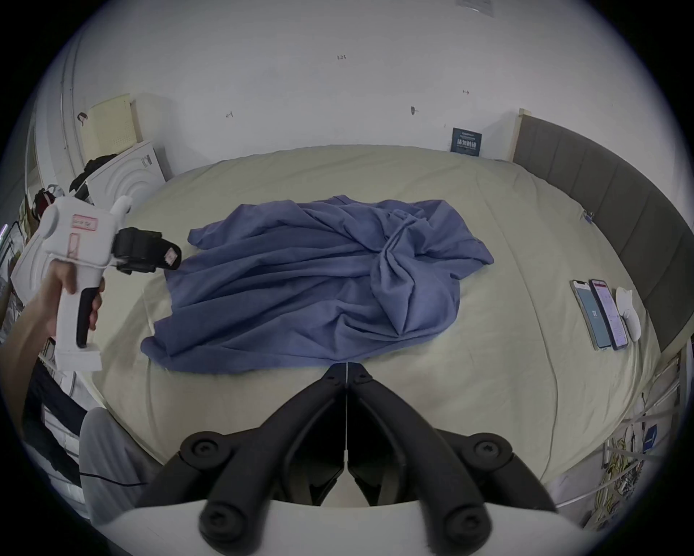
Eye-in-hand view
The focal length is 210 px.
which nearer point (308, 268) vs point (412, 303)	Point (412, 303).
point (300, 115) distance from lens	821 millimetres.
camera depth of point (271, 342)	195 millimetres.
